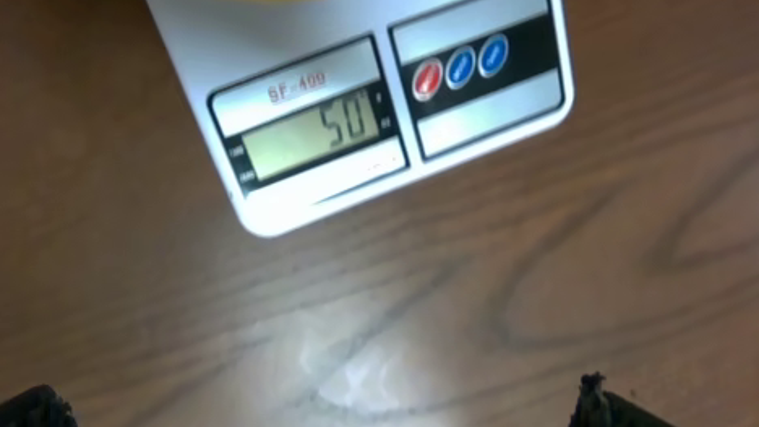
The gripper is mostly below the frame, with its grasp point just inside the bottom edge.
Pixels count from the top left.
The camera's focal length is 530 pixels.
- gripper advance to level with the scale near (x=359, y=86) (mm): 137
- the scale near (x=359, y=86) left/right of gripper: right
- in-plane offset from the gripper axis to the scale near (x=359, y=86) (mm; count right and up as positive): 14, 34
